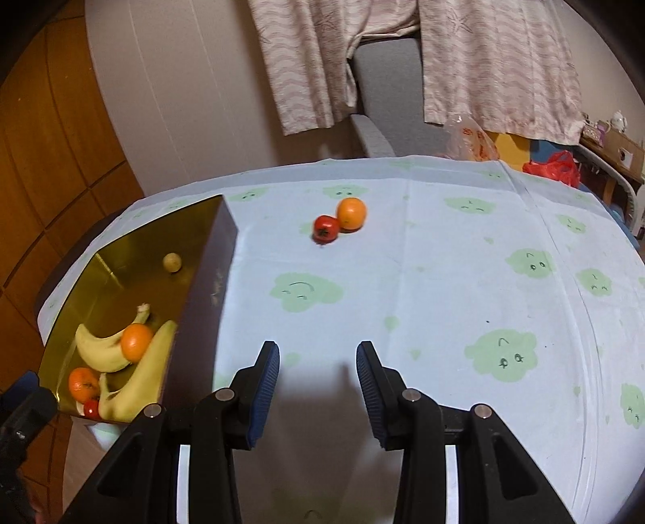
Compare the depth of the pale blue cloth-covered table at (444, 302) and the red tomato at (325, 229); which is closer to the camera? The pale blue cloth-covered table.
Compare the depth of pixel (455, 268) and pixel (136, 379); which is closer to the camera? Pixel (136, 379).
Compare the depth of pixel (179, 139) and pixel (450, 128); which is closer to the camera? Pixel (450, 128).
